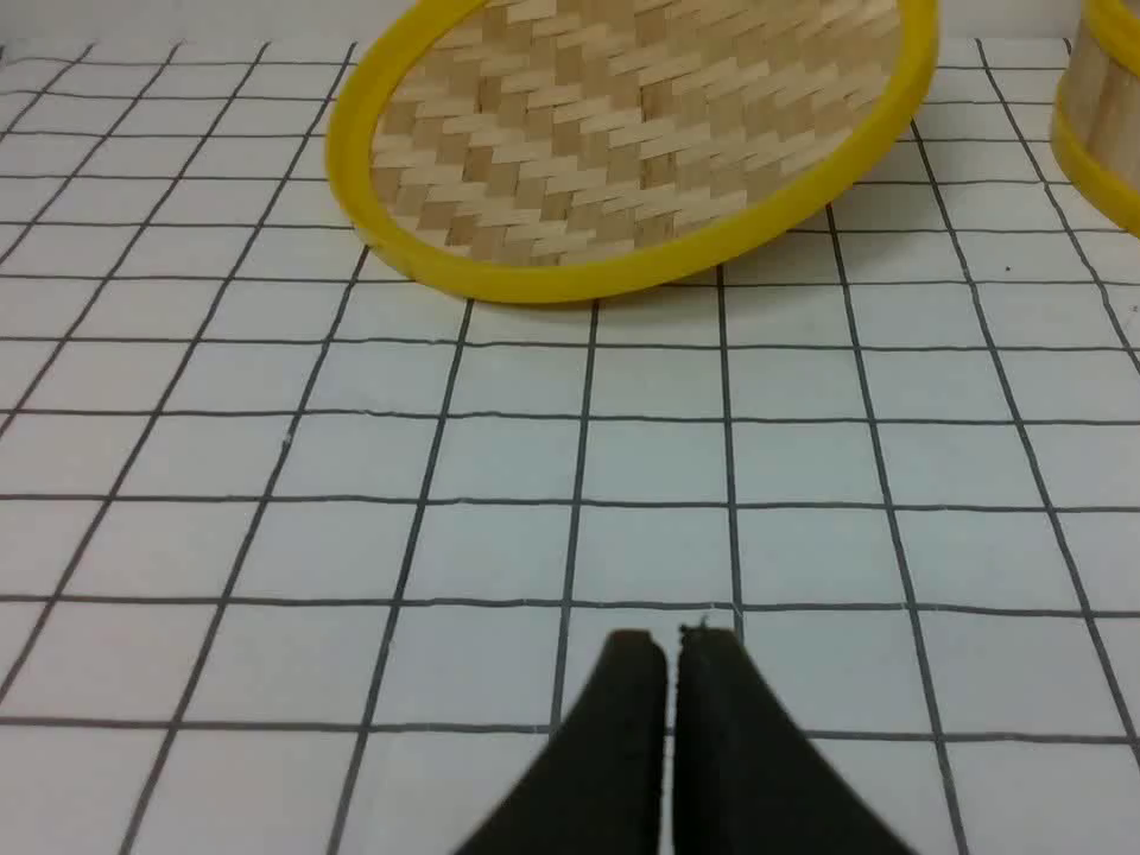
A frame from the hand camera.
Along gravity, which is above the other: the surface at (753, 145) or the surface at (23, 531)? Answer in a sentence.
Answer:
The one that's higher is the surface at (753, 145).
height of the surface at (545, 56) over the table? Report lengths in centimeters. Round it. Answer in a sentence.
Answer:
Measured up from the table, the surface at (545, 56) is at 3 centimetres.
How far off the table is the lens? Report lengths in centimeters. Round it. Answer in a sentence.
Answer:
The lens's height over the table is 23 centimetres.
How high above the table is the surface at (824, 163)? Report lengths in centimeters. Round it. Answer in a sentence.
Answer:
The surface at (824, 163) is 5 centimetres above the table.
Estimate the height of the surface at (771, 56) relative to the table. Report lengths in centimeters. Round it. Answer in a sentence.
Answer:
Relative to the table, the height of the surface at (771, 56) is 4 centimetres.
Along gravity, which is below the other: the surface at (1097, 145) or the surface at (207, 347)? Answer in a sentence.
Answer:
Of the surface at (1097, 145) and the surface at (207, 347), the surface at (207, 347) is lower.
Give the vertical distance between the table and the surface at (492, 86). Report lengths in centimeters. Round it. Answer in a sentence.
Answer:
Relative to the table, the height of the surface at (492, 86) is 2 centimetres.
